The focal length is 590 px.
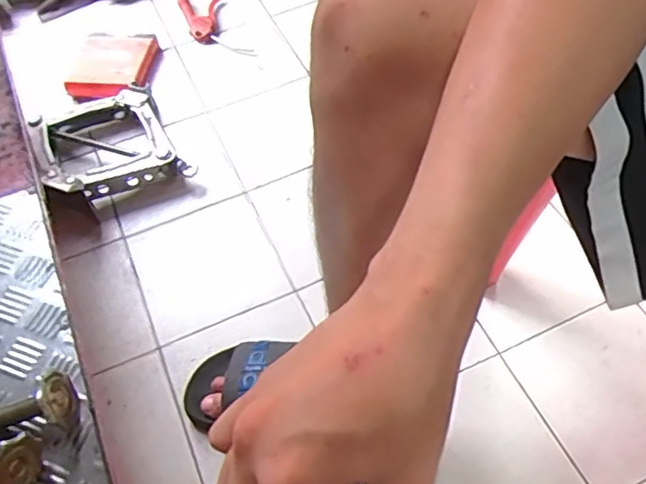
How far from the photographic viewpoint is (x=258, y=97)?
1029 millimetres

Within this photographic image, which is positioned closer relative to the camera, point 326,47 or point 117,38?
point 326,47

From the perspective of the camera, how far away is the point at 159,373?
74.8 cm

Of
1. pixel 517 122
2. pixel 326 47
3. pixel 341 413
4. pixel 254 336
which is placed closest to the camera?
pixel 341 413

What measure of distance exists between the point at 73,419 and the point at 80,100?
0.62 meters

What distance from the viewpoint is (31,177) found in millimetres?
708

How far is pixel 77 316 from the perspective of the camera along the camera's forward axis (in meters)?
0.79

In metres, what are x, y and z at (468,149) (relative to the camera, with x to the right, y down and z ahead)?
(0.064, -0.040, 0.259)

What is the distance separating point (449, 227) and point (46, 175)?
0.76 metres

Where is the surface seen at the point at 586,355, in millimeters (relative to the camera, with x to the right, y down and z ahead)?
(330, 142, 744)

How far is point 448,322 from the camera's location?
0.24 m

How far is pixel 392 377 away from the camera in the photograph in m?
0.23

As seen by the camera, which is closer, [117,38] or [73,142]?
[73,142]

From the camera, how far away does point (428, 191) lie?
0.26 meters

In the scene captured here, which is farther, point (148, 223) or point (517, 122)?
point (148, 223)

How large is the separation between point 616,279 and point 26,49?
3.382 ft

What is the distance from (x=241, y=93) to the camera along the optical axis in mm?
1020

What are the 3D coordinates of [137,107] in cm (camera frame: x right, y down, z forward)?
(-30.1, -21.8, 96.2)

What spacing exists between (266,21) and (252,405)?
1.01 m

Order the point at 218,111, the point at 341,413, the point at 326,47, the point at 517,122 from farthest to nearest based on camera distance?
the point at 218,111 → the point at 326,47 → the point at 517,122 → the point at 341,413

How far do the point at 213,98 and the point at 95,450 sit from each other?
2.119 ft

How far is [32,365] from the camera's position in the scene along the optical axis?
0.58 meters

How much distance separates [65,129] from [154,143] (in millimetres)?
165
